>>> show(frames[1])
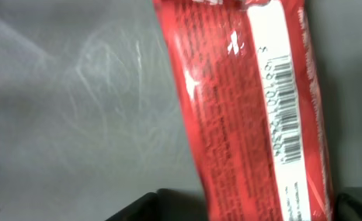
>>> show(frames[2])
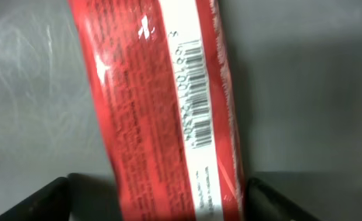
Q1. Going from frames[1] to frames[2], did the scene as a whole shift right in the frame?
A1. No

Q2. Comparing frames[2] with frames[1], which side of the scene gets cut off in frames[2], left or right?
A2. Left

